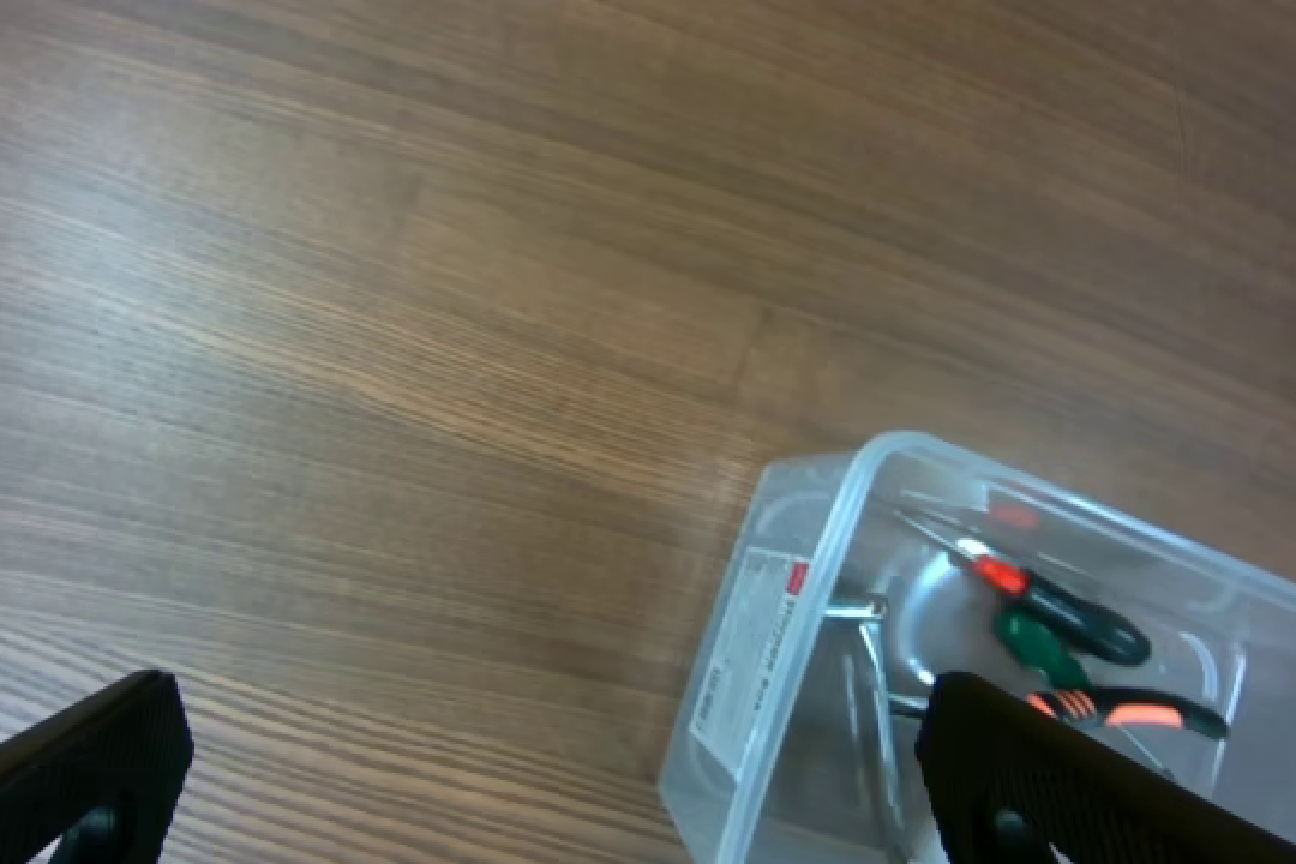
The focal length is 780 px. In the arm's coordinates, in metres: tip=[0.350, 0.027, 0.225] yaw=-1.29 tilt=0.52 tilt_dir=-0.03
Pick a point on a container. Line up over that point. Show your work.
Container: pixel (747, 778)
Where the gripper would land: (456, 535)
Error right in the picture ≈ 0.090 m
Error up in the picture ≈ -0.071 m
Picture right, in the arm's axes = (cos(yaw), sin(yaw)) = (cos(-1.29), sin(-1.29)) = (0.277, -0.961)
Picture up, in the arm's axes = (-sin(yaw), cos(yaw)) = (0.961, 0.277)
Move = error right × picture right + error up × picture up = 0.090 × (0.277, -0.961) + (-0.071) × (0.961, 0.277) = (-0.043, -0.106) m
New position = tip + move = (0.350, 0.027) + (-0.043, -0.106) = (0.307, -0.079) m
Distance to move = √((-0.043)² + (-0.106)²) = 0.114 m
Lined up to begin with (within 0.02 m)? 0.114 ≥ 0.02, so no
